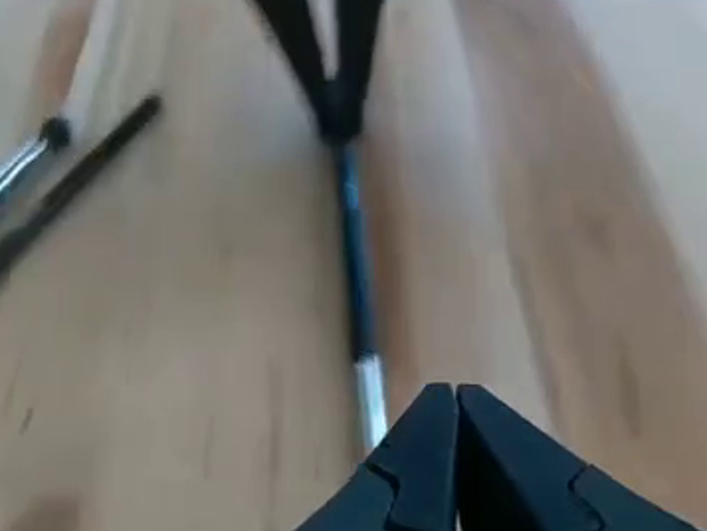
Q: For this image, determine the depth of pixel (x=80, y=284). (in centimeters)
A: 17.2 centimeters.
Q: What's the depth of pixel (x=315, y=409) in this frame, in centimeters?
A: About 14.4 centimeters from the camera.
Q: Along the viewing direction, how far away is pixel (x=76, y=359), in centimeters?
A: Around 15.8 centimeters.
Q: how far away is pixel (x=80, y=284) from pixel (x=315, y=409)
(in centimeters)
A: It's about 7.3 centimeters.
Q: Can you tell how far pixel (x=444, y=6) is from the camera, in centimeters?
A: Around 23.7 centimeters.
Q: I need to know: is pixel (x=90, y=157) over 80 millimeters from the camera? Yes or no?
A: Yes.
